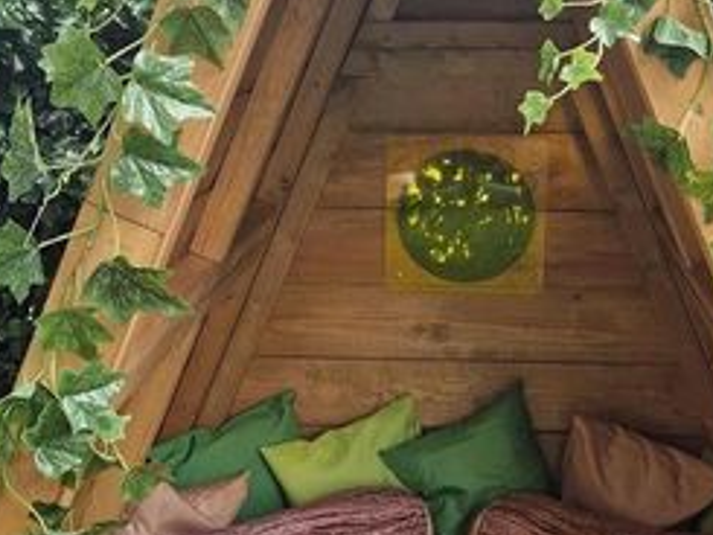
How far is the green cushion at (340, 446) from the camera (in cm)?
263.3
